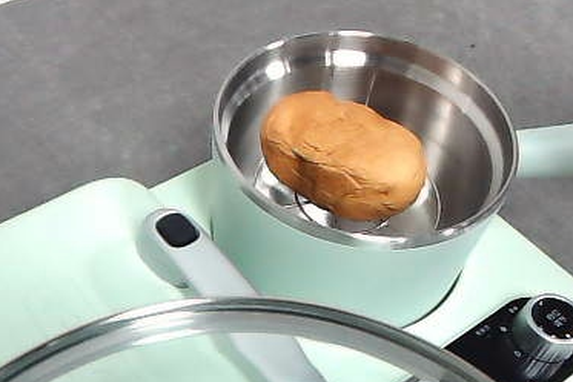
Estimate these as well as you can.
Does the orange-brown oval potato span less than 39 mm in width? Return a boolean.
False
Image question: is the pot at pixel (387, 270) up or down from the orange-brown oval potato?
Down.
